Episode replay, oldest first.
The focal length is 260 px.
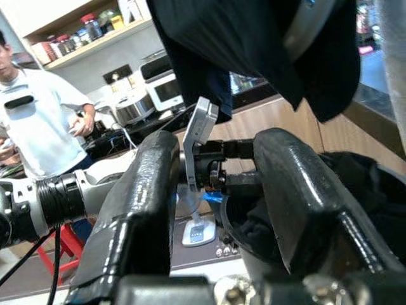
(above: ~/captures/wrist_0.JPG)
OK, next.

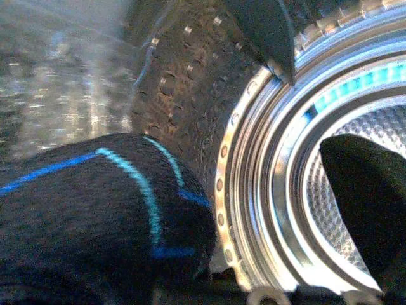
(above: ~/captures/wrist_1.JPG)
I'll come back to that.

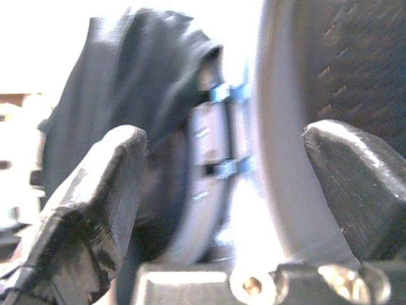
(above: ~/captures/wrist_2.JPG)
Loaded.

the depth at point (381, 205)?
About 6.1 centimeters

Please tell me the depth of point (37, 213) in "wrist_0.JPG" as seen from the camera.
About 26.5 centimeters

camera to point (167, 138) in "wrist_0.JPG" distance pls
About 8.5 centimeters

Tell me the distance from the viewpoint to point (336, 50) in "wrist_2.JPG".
About 29.3 centimeters

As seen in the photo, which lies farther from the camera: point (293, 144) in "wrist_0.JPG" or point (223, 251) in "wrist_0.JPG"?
Point (223, 251) in "wrist_0.JPG"

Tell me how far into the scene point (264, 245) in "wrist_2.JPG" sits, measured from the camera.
About 22.9 centimeters

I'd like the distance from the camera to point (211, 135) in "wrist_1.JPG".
About 42.7 centimeters

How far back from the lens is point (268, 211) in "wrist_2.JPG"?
About 23.5 centimeters

